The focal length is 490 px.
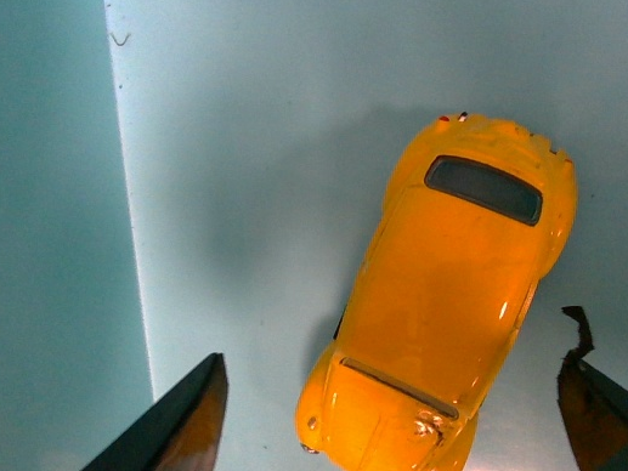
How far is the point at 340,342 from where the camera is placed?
10.3cm

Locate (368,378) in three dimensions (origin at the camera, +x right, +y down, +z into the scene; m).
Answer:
(0.011, 0.029, 0.099)

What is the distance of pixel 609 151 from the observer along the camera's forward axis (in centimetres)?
12.0

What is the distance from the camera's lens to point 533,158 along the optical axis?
0.100 metres

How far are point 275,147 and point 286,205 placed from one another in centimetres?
1.8

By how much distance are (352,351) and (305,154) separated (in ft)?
0.218

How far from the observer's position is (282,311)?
14.7 centimetres

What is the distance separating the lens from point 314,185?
5.66 inches

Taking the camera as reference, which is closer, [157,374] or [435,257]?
[435,257]

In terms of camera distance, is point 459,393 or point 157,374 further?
point 157,374

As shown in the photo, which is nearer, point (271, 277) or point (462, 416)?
point (462, 416)

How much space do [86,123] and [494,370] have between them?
0.134 meters

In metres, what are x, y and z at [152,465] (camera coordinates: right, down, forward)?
(-0.023, 0.033, 0.069)

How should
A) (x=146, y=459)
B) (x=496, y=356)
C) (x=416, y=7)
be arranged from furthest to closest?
(x=416, y=7) → (x=496, y=356) → (x=146, y=459)

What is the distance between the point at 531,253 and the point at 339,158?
65 mm

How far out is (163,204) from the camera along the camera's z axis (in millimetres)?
161

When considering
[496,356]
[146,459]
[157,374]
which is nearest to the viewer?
[146,459]

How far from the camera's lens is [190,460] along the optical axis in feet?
0.265

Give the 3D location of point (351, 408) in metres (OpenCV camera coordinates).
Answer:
(0.008, 0.037, 0.101)

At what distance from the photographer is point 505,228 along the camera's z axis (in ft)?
0.307

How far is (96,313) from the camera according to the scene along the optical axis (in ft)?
0.473

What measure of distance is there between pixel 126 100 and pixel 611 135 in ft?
0.478

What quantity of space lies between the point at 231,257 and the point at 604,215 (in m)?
0.106
